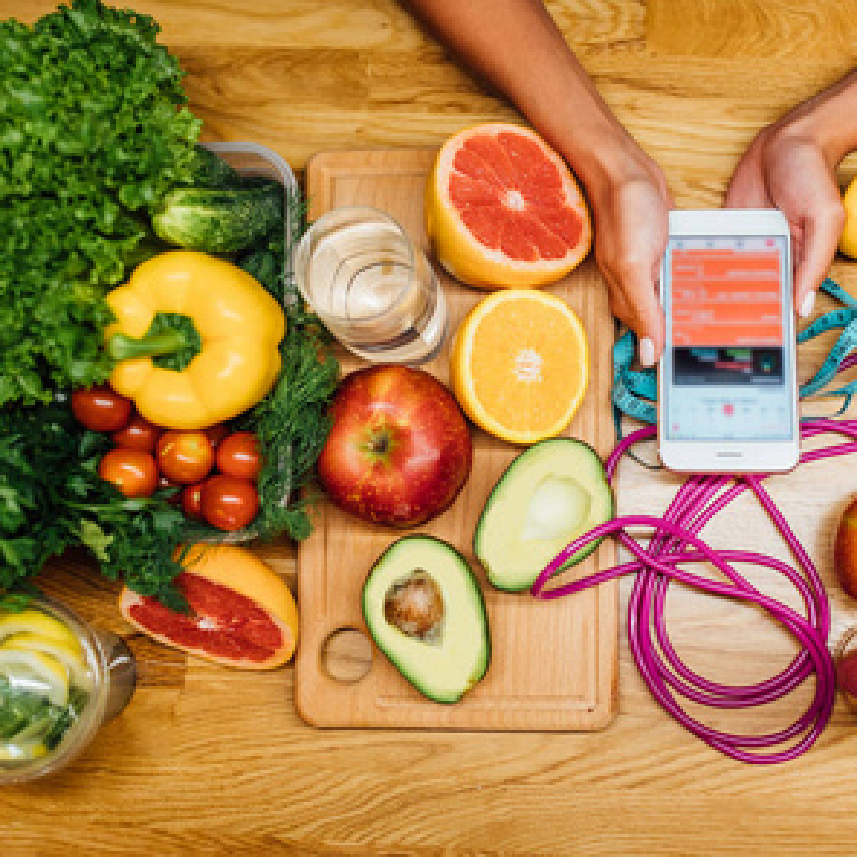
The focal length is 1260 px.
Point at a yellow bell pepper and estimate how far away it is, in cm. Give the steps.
Pixel: (192, 340)
Edge pixels: (117, 288), (267, 392)
Span in pixels = √((267 - 117)² + (392 - 288)²) = 183 px
Actual span ≈ 9.1 cm
Depth = focal length · actual span / span in pixels = 1260 · 9.1 / 183 = 62.7 cm
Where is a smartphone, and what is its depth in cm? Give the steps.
Pixel: (728, 343)
Edge pixels: (728, 209), (731, 470)
Span in pixels = √((731 - 728)² + (470 - 209)²) = 261 px
Actual span ≈ 14.0 cm
Depth = focal length · actual span / span in pixels = 1260 · 14.0 / 261 = 67.6 cm
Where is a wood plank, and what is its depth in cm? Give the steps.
Pixel: (522, 626)
Edge pixels: (418, 152), (476, 725)
Span in pixels = √((476 - 418)² + (725 - 152)²) = 576 px
Actual span ≈ 30.6 cm
Depth = focal length · actual span / span in pixels = 1260 · 30.6 / 576 = 66.9 cm
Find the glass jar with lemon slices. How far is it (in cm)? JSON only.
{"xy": [39, 696], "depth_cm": 61.9}
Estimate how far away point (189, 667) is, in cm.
69.2
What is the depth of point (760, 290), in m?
0.68
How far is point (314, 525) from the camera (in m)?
0.68
